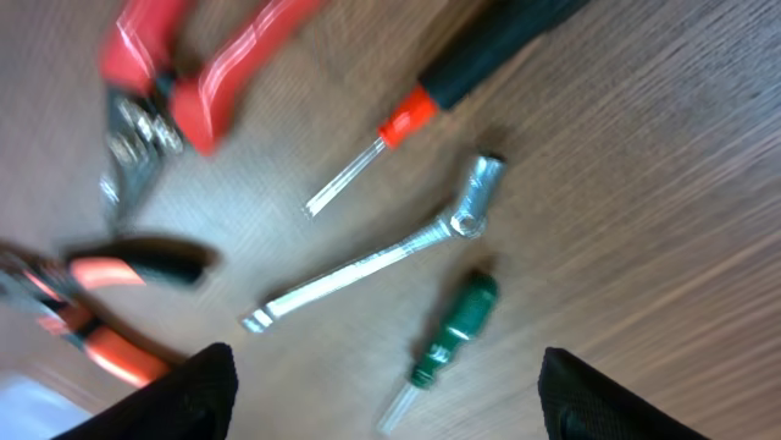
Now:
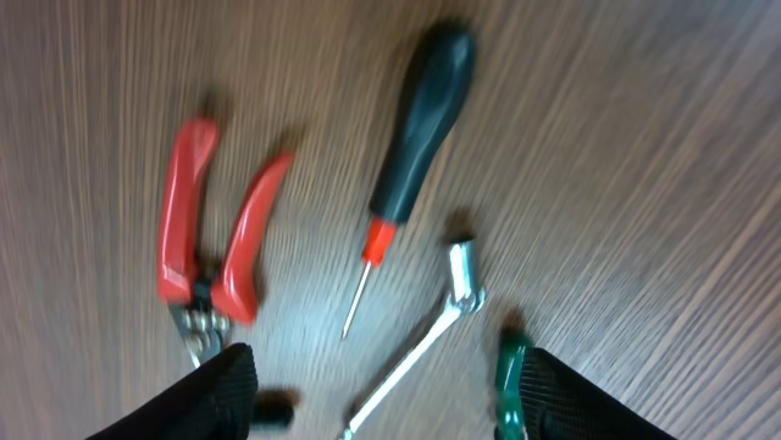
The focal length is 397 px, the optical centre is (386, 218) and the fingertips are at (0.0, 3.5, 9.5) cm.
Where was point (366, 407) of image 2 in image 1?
[292, 297]
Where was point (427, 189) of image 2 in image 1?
[483, 89]
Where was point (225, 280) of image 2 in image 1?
[203, 85]
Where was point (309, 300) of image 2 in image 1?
[286, 157]
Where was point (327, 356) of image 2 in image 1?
[275, 228]
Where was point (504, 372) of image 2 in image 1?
[457, 312]
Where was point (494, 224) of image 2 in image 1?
[527, 158]
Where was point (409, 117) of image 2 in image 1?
out of view
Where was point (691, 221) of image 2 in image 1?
[692, 235]
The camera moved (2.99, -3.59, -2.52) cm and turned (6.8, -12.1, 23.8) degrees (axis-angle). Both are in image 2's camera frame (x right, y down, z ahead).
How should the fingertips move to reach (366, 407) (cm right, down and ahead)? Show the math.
Same point in image 1: (292, 297)
Lens distortion: small
Without the rotation = (292, 297) rotated by (-6.8, 12.1, -23.8) degrees = (424, 359)
Parallax in x = 424 − 366 = 58 px
Pixels from centre = 424 − 386 = 38 px
Depth = (focal length × move right − pixels from centre × move ahead) / parallax = (397 × 2.99 − 38 × (-2.52)) / 58 = (1187.03 − (-95.76)) / 58 = 1282.79 / 58 = 22.1 cm
Right of the camera = (x − centre x) × depth / focal length = (366 − 386) × 22.1 / 397 = -1.1 cm
Down from the camera = (y − centre y) × depth / focal length = (407 − 218) × 22.1 / 397 = 10.5 cm
Offset = (right, down, depth) − fingertips = (-1.1, 10.5, 22.1) − (0.0, 3.5, 9.5) = (-1.1, 7.0, 12.6) cm
Would closing now pinch that exact spot? no
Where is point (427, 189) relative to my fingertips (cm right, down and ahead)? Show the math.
Same point in image 1: (483, 89)
Lens distortion: small
Without the rotation = (483, 89) rotated by (-6.8, 12.1, -23.8) degrees = (516, 86)
Parallax in y = 86 − 189 = -103 px
Pixels from centre = 86 − 218 = -132 px
Depth = (focal length × move down − pixels from centre × move ahead) / parallax = (397 × (-3.59) − (-132) × (-2.52)) / (-103) = (-1425.23 − 332.64) / (-103) = -1757.87 / (-103) = 17.1 cm
Right of the camera = (x − centre x) × depth / focal length = (427 − 386) × 17.1 / 397 = 1.8 cm
Down from the camera = (y − centre y) × depth / focal length = (189 − 218) × 17.1 / 397 = -1.2 cm
Offset = (right, down, depth) − fingertips = (1.8, -1.2, 17.1) − (0.0, 3.5, 9.5) = (1.8, -4.7, 7.6) cm
Would closing now pinch that exact spot? no
